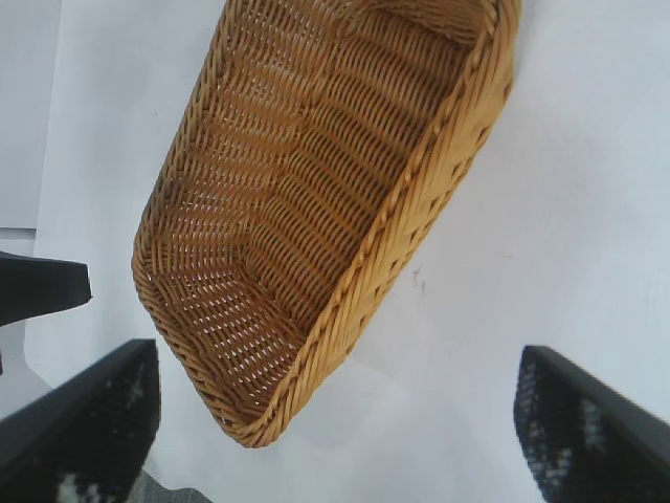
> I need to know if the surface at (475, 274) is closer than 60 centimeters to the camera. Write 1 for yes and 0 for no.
1
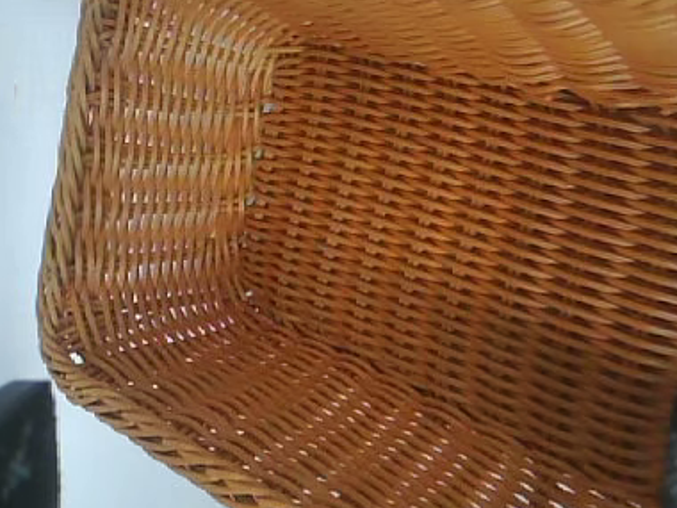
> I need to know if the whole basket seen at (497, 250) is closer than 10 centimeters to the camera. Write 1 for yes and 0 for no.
0
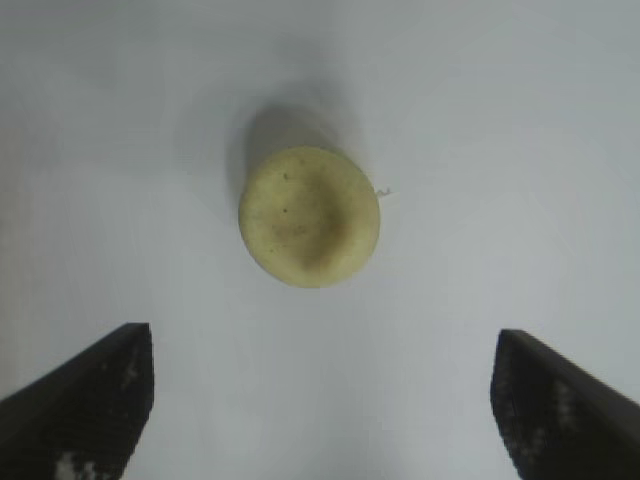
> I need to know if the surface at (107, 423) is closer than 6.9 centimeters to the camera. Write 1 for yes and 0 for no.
0
